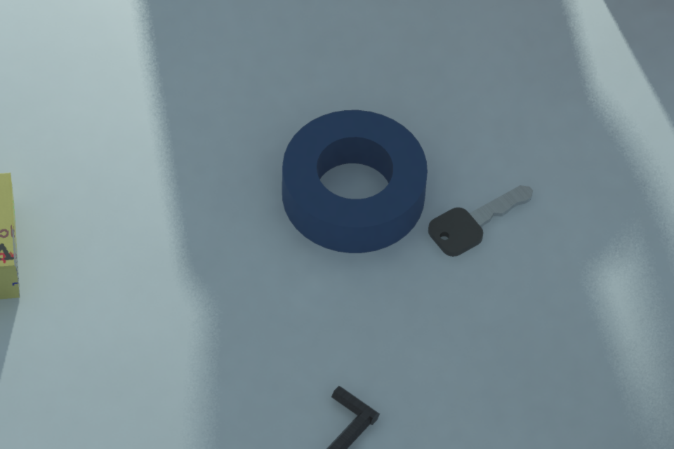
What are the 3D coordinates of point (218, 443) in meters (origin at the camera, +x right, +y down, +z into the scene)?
(-0.047, 0.087, 1.133)

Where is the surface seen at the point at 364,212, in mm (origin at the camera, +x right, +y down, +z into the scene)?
(11, -5, 1176)

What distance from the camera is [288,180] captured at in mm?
1184

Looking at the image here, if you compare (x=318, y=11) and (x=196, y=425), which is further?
(x=318, y=11)

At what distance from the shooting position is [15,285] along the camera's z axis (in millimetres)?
1161

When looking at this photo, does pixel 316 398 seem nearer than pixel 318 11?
Yes

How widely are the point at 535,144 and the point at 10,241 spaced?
0.231 metres

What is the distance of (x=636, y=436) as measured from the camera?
1.140 meters

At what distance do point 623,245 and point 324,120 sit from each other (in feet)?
0.446

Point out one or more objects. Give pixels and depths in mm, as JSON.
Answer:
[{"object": "key", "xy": [471, 224], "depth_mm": 1193}]

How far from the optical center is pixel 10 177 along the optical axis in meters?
1.175

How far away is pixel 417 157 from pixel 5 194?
0.172 m

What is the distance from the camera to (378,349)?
3.808ft

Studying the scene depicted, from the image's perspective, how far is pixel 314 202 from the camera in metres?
1.178

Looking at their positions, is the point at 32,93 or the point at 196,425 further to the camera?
the point at 32,93

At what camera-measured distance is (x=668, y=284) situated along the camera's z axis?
3.880ft

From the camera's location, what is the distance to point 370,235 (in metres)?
1.177
